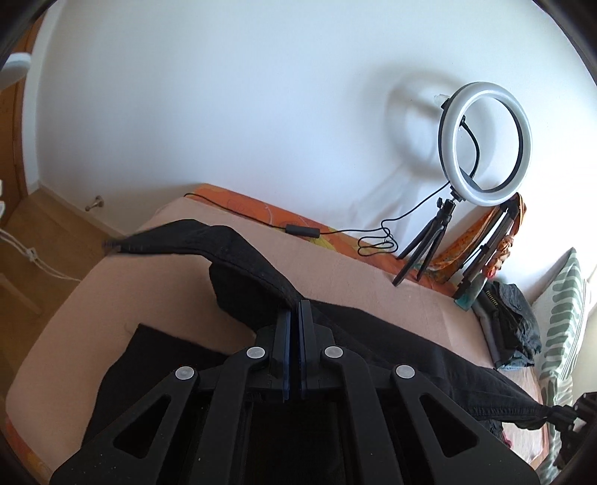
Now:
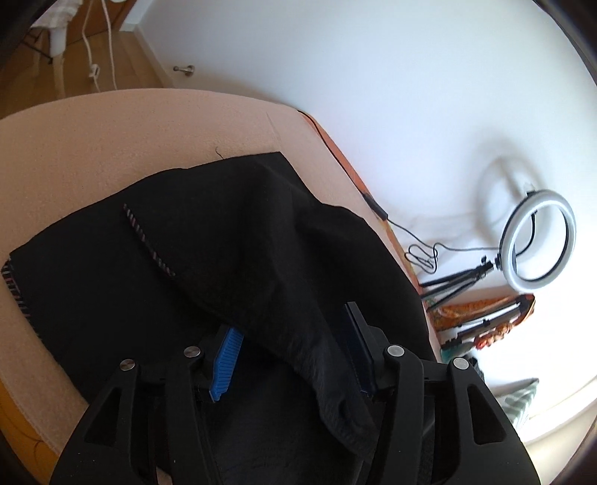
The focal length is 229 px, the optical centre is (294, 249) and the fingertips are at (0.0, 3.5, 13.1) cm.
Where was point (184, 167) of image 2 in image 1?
[116, 360]
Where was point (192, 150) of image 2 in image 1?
[111, 343]
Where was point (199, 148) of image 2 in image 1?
[114, 336]
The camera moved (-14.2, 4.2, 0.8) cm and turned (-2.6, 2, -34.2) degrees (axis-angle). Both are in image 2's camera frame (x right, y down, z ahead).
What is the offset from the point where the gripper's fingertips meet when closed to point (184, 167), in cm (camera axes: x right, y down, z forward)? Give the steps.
Same point in image 1: (116, 360)
Lens distortion: too large to triangulate
Depth ≈ 14.6 cm
Right of the camera ≈ -8.1 cm
Down from the camera ≈ -6.0 cm
From the fingertips = (right, down, depth) - fingertips = (-8.1, -6.0, 14.6) - (0.0, 3.5, 13.1) = (-8.1, -9.5, 1.5) cm
Would the fingertips close on that exact spot? no
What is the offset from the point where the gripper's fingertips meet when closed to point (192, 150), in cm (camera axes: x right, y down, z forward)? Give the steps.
Same point in image 1: (111, 343)
Lens distortion: too large to triangulate
Depth ≈ 15.8 cm
Right of the camera ≈ -8.2 cm
Down from the camera ≈ -7.9 cm
From the fingertips = (right, down, depth) - fingertips = (-8.2, -7.9, 15.8) - (0.0, 3.5, 13.1) = (-8.2, -11.4, 2.7) cm
Would the fingertips close on that exact spot? no
